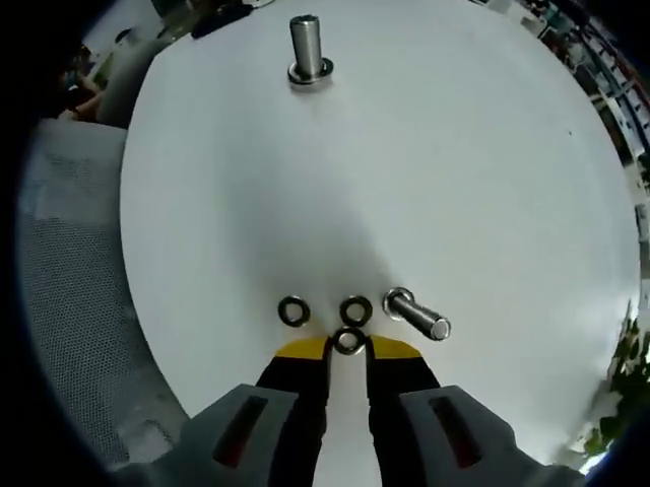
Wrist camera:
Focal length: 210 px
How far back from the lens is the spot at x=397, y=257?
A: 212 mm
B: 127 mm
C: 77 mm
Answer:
B
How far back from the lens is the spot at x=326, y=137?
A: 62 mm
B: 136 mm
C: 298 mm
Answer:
B
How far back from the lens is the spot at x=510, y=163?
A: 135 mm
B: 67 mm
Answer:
A
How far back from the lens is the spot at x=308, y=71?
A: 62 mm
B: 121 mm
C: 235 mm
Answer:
B
